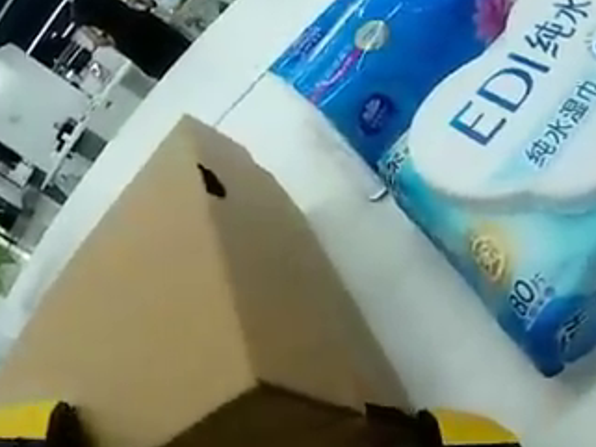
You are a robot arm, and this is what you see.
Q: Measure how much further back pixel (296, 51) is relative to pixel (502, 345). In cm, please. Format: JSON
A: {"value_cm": 10.4}
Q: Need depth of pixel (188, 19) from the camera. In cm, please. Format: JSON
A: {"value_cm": 269.0}
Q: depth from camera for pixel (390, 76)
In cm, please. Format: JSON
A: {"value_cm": 17.8}
